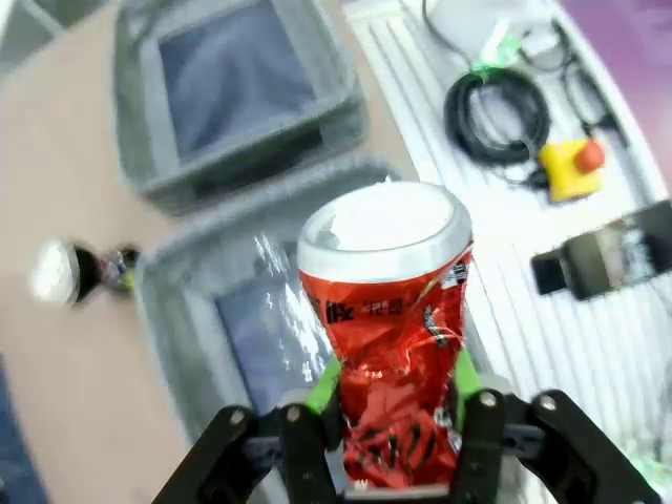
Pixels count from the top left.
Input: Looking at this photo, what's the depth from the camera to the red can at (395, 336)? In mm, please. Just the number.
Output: 103
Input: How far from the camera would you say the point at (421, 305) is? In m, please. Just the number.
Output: 0.099
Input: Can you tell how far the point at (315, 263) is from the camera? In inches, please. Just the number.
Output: 4.0
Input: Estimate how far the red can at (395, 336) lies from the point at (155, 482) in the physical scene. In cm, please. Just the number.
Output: 38.4
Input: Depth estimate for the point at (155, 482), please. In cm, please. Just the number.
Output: 33.2
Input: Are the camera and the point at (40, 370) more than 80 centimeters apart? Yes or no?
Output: No
